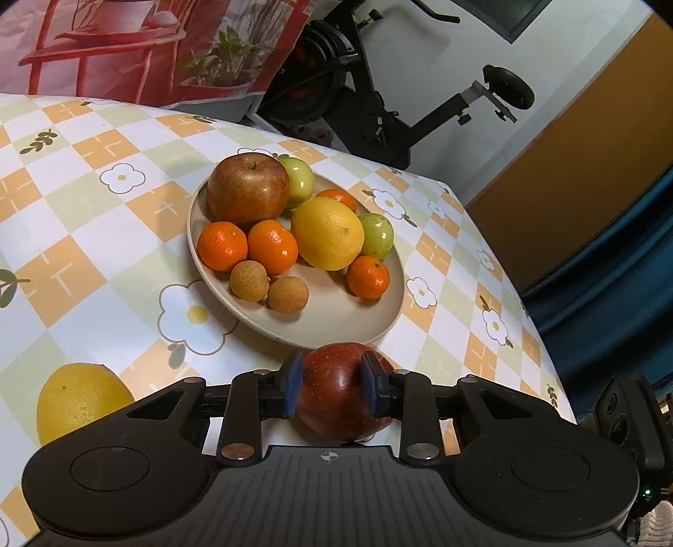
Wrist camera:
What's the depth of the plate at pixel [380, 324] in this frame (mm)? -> 251
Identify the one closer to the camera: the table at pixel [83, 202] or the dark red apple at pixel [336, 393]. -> dark red apple
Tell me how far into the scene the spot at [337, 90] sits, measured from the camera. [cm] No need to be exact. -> 108
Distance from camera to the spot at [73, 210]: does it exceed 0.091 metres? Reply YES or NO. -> YES
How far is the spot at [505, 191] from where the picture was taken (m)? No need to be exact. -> 0.75
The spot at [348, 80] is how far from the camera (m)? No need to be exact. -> 1.09
